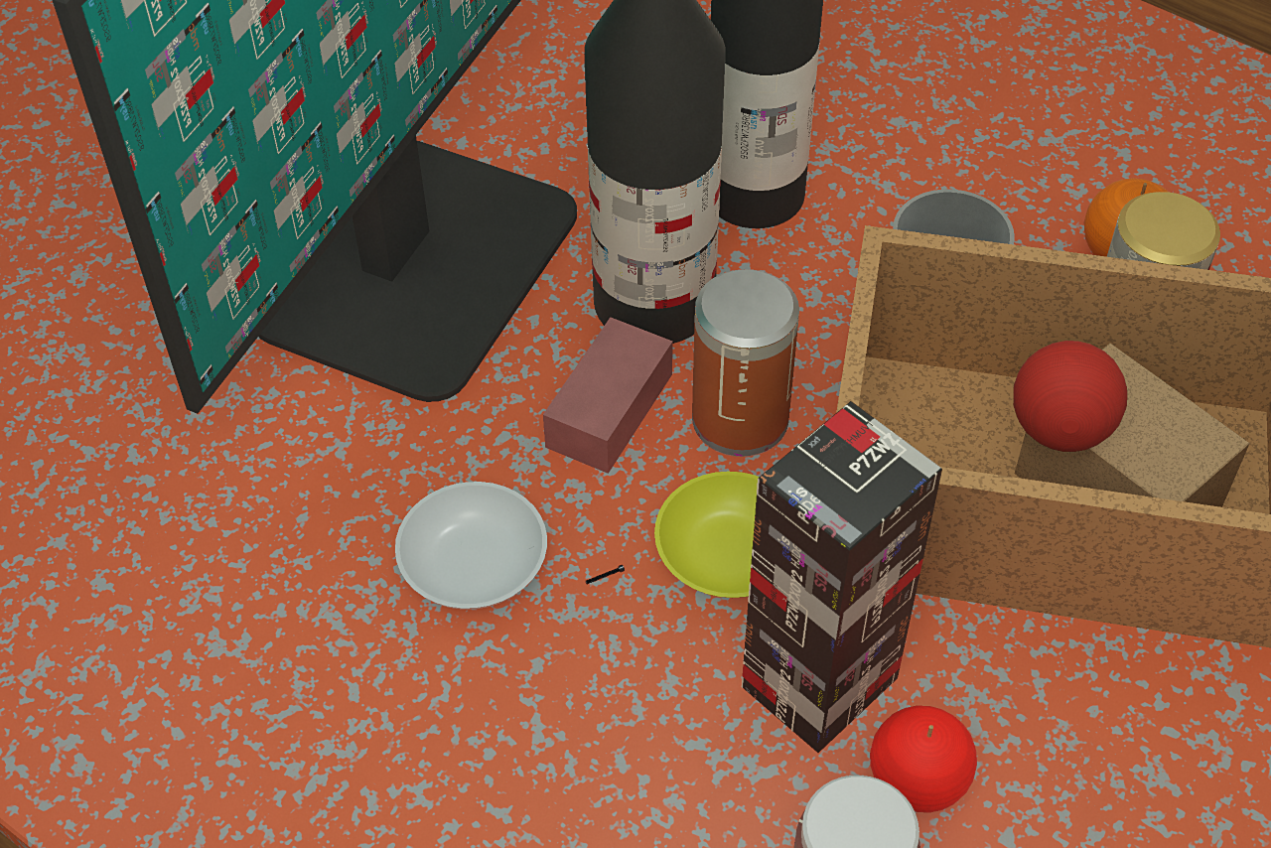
### Give the 3D distance separating the bowl at (x=471, y=545) and the monitor at (x=287, y=165).
[A] 27.0 centimeters
[B] 41.1 centimeters
[C] 62.5 centimeters
[A]

### Tell me if the bowl at (x=471, y=545) is beyond 90 centimeters from the camera.
[A] Yes
[B] No
[A]

### What is the distance between the camera and pixel (x=579, y=192)?
[A] 138.1 centimeters
[B] 253.9 centimeters
[C] 75.1 centimeters
[D] 40.9 centimeters
[A]

### 60 centimeters — is pixel (x=320, y=295) closer than that to the camera?
[A] No
[B] Yes
[A]

